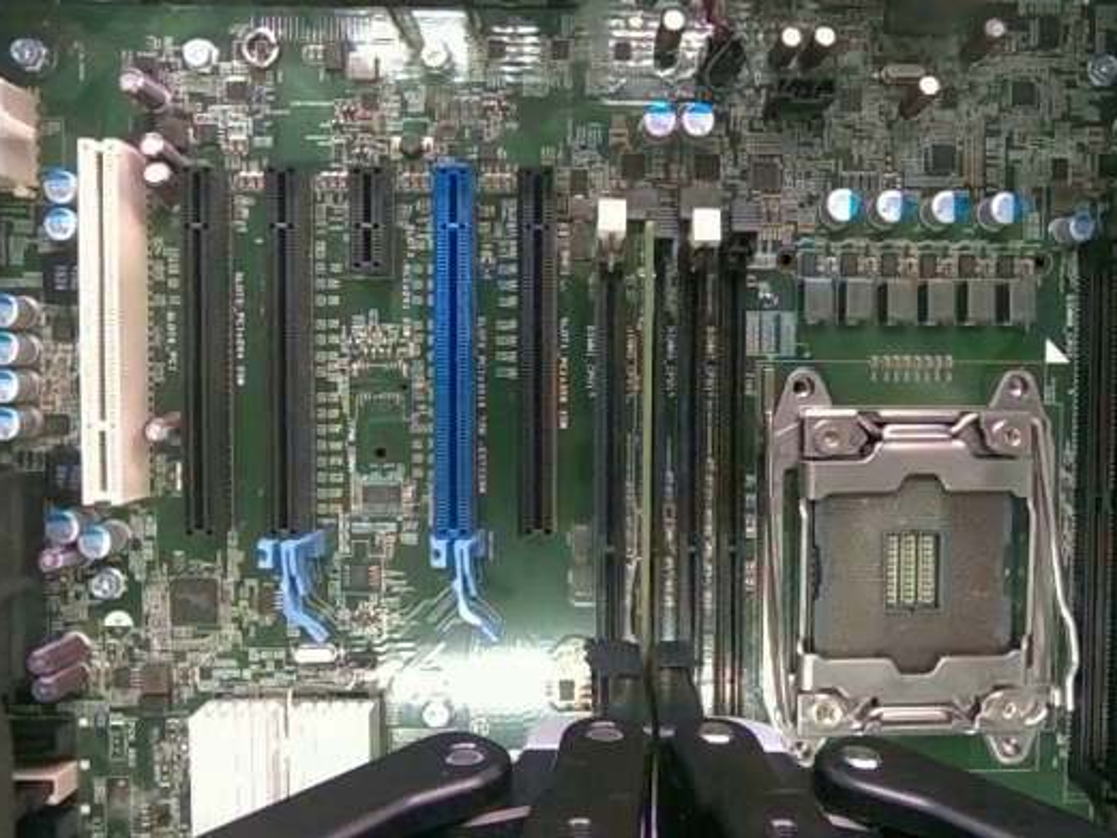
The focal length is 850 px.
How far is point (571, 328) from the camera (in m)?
0.215
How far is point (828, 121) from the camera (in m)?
0.216
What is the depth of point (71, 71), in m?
0.209
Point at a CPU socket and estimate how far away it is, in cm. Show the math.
Position in the image: (916, 614)
Opposite edges: (918, 733), (921, 409)
Size in pixels = √((921 - 918)² + (733 - 409)²) = 324 px
Actual size ≈ 8.3 cm
Depth = focal length · actual size / size in pixels = 850 · 8.3 / 324 = 21.8 cm
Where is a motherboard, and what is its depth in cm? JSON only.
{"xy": [530, 339], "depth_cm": 21.3}
